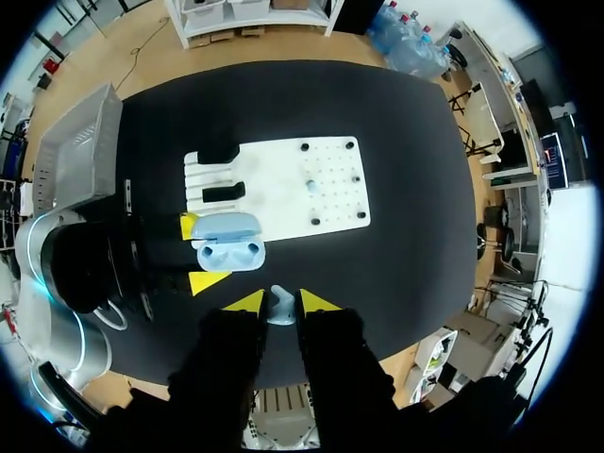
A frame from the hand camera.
Input: Need depth of the spot at pixel (153, 192) from the camera. (in millimeters) Number only.
Output: 285
Input: So how far away from us is the spot at pixel (276, 246) in this picture? (in millimeters) Number only.
Output: 312
Input: The spot at pixel (450, 226) — depth? (in millimeters) Number only.
Output: 359
Input: I want to know how far the spot at pixel (444, 308) is from the camera. (in millimeters) Number only.
Output: 364
